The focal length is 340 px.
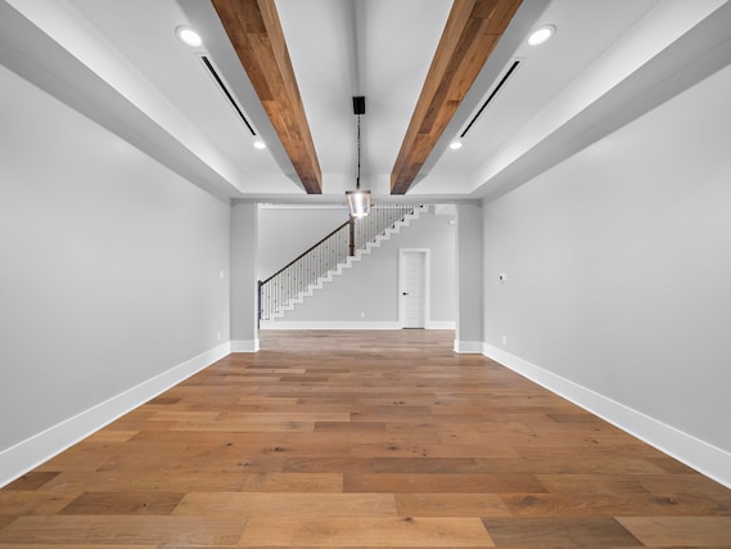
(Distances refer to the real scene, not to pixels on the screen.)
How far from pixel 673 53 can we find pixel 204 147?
4144 mm

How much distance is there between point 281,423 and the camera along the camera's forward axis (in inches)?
114

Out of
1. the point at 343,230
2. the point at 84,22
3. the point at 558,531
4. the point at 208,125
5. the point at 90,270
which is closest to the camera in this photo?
the point at 558,531

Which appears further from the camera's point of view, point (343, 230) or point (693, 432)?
point (343, 230)

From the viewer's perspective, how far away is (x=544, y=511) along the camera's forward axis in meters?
1.84

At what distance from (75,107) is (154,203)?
116cm

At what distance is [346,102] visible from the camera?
10.6 ft

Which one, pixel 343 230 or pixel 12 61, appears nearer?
pixel 12 61

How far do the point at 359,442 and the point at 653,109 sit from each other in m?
3.33

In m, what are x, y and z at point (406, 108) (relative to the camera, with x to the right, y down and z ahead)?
(0.40, -1.64, 3.38)

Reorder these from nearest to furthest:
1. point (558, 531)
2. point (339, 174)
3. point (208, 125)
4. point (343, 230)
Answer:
point (558, 531) → point (208, 125) → point (339, 174) → point (343, 230)

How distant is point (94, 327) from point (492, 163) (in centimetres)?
473

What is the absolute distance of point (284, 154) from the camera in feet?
13.9

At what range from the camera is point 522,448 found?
2528 millimetres

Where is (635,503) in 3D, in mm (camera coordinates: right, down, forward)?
(1478, 1257, 1928)

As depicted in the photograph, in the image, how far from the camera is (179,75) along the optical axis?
2.75 m

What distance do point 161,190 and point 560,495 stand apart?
14.2ft

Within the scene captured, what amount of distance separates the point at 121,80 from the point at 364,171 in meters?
3.28

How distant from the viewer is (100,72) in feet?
7.42

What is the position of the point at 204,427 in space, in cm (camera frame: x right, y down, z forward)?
(-135, 128, 279)

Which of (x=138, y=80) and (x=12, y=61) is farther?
(x=138, y=80)

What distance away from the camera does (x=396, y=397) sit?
3585 millimetres

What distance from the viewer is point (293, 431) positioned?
2.74 meters
